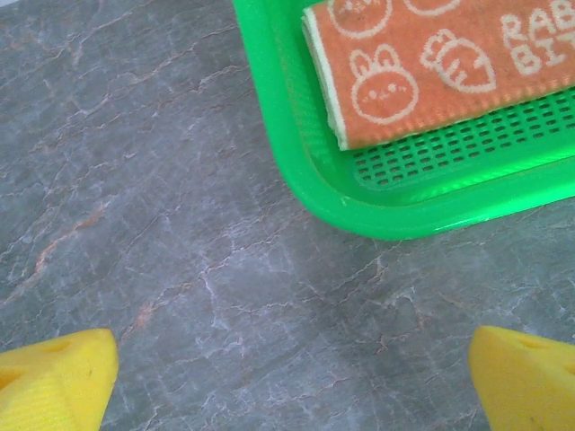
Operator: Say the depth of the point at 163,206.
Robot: 30.2 centimeters
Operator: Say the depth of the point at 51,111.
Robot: 33.5 centimeters
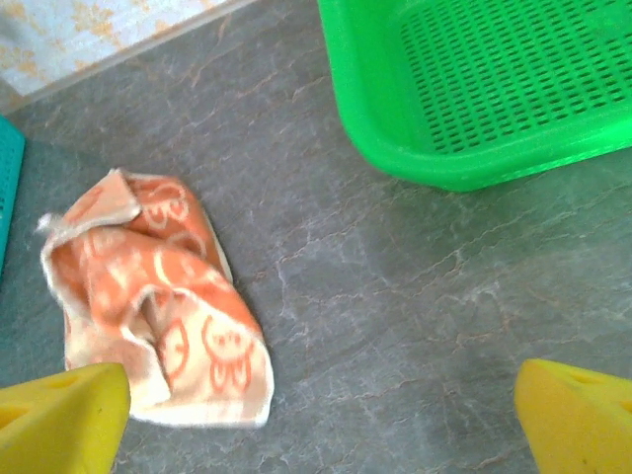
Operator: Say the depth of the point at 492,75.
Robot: 29.5 centimeters
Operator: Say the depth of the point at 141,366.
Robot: 30.4 centimeters
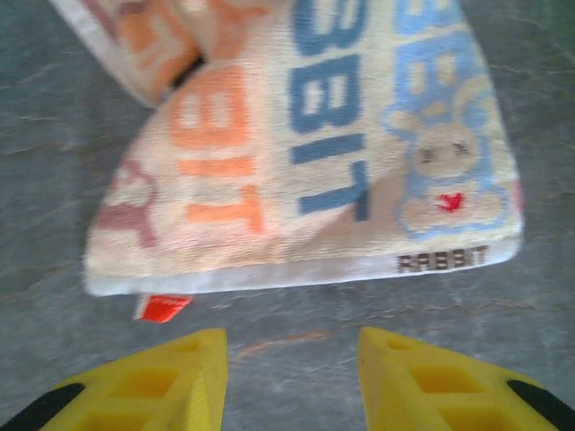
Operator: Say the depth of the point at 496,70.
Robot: 18.4 centimeters
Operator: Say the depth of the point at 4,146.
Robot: 23.0 centimeters
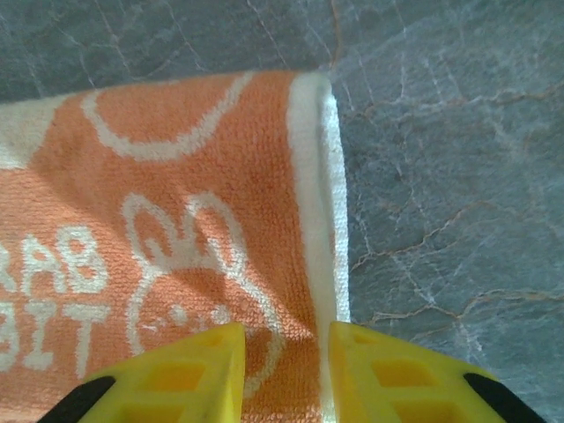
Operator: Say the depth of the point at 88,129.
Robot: 10.1 centimeters
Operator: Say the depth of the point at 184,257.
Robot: 10.3 centimeters
